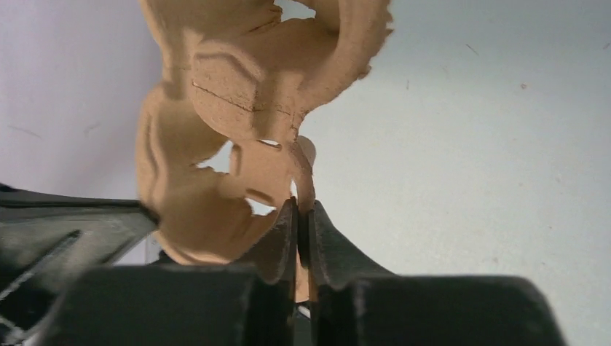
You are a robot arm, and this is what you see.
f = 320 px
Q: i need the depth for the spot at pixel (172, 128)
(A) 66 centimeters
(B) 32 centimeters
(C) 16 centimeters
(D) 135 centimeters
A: (C)
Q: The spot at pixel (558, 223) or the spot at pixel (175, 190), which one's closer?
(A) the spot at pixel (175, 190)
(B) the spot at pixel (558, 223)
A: (A)
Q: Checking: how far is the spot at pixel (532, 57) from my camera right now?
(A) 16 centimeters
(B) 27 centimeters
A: (B)
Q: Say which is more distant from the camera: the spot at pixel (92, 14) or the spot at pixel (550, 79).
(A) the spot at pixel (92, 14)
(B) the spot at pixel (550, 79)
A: (A)
